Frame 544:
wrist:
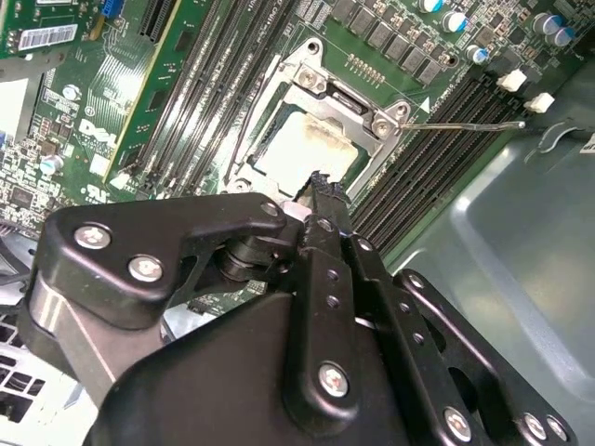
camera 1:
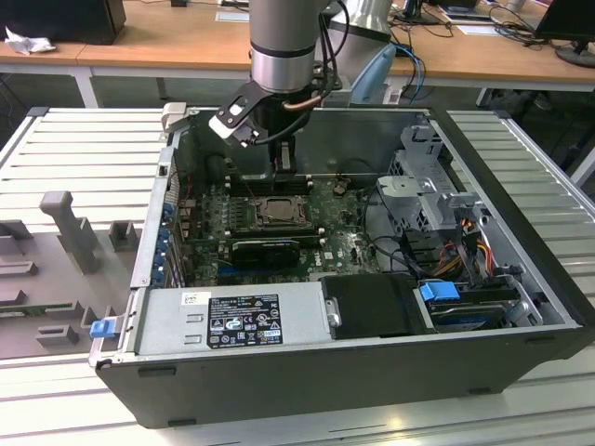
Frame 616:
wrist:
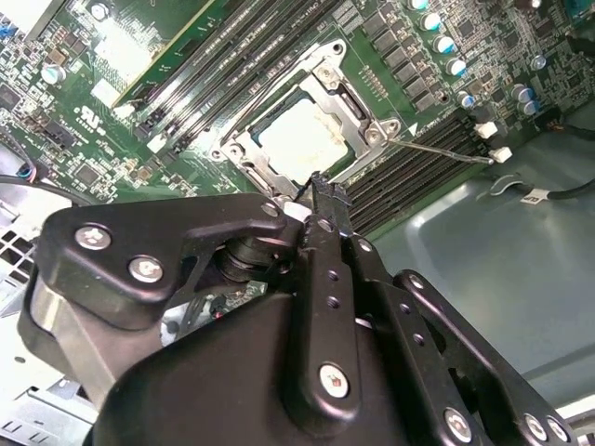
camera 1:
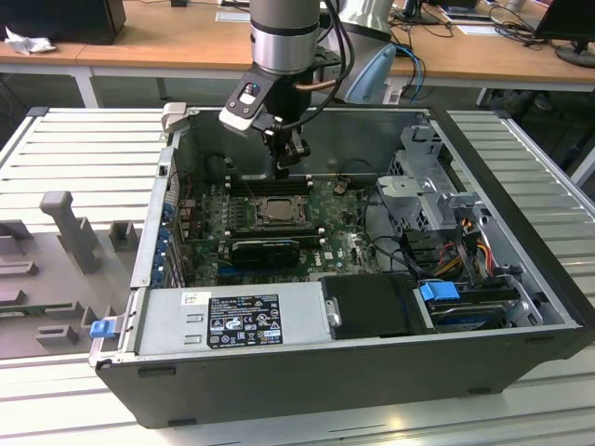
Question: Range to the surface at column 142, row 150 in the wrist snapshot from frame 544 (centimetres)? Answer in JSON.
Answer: {"estimate_cm": 19.4}

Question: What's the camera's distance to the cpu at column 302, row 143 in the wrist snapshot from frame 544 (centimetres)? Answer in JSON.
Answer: {"estimate_cm": 19.5}

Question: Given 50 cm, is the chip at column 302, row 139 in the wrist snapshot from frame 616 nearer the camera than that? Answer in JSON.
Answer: {"estimate": true}

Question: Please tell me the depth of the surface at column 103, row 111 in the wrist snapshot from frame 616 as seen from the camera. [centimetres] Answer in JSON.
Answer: {"estimate_cm": 21.4}

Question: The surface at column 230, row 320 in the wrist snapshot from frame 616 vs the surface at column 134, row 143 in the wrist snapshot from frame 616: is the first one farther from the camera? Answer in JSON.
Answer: {"estimate": false}

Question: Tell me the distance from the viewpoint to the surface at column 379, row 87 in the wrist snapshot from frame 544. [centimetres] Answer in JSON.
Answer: {"estimate_cm": 18.7}

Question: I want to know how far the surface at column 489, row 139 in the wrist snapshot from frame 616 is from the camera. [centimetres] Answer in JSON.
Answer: {"estimate_cm": 21.1}

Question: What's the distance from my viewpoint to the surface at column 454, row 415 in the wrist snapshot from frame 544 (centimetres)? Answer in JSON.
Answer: {"estimate_cm": 6.6}

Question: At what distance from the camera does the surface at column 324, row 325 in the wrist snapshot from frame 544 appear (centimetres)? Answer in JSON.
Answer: {"estimate_cm": 7.4}

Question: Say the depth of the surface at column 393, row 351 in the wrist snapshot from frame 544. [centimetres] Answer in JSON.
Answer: {"estimate_cm": 8.0}

